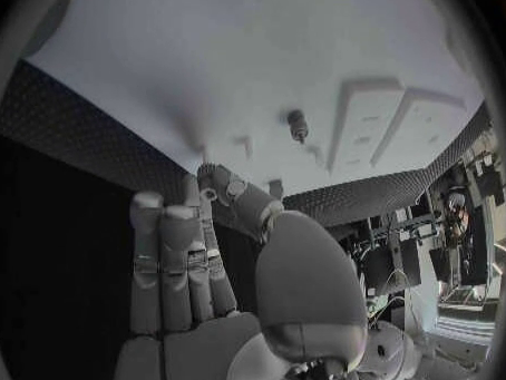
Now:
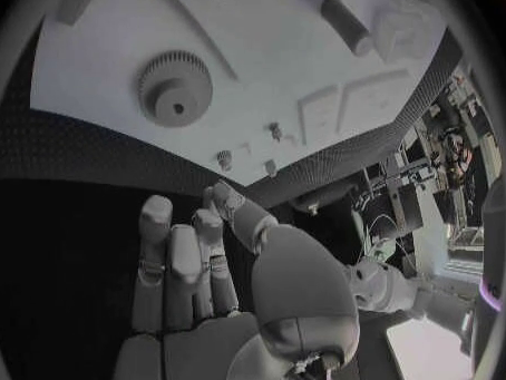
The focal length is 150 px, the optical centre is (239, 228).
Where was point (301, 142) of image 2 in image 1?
[326, 162]
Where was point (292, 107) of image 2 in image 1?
[332, 91]
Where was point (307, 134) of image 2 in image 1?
[339, 149]
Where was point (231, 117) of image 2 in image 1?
[224, 71]
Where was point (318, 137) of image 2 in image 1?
[349, 162]
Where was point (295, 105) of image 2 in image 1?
[338, 92]
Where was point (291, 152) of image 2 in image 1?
[309, 175]
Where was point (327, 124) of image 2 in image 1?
[368, 143]
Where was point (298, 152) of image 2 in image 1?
[317, 177]
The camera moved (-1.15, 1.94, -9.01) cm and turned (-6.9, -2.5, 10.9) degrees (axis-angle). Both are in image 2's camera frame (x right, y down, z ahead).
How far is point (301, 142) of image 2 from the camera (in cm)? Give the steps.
Match in image 1: (326, 162)
Lens distortion: too large to triangulate
Depth by eye ≈ 24.0 cm
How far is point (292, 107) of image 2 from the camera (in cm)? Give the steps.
Match in image 1: (332, 91)
Lens distortion: too large to triangulate
Depth by eye ≈ 15.6 cm
